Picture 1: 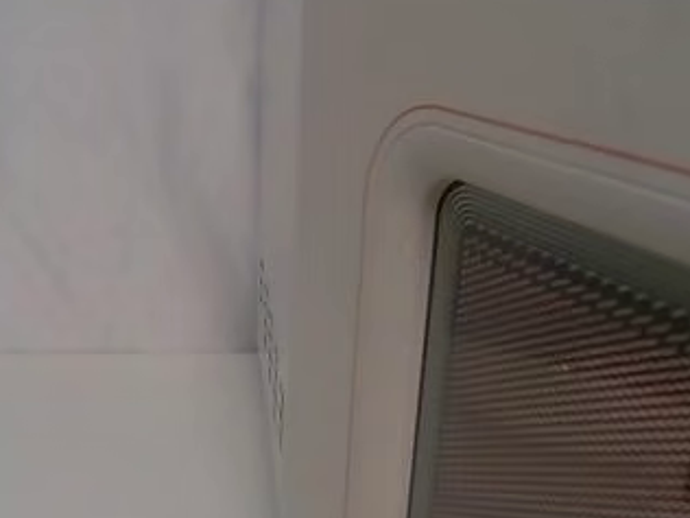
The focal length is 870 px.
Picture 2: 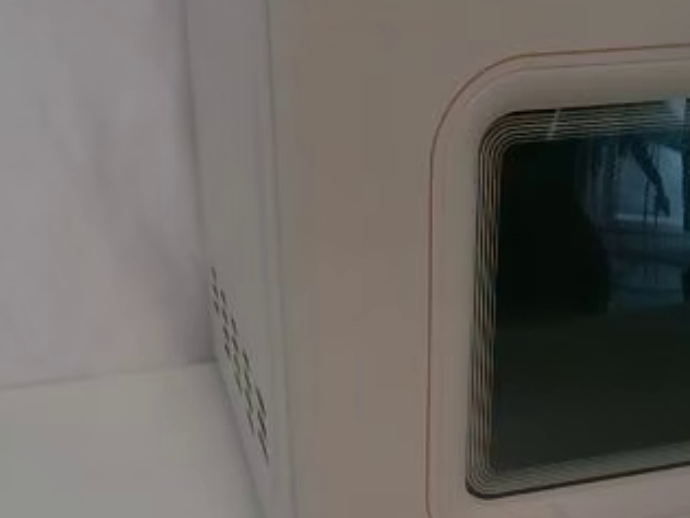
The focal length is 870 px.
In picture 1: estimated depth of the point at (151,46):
49.9 cm
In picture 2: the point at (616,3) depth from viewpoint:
23.4 cm
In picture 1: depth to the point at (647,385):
15.4 cm
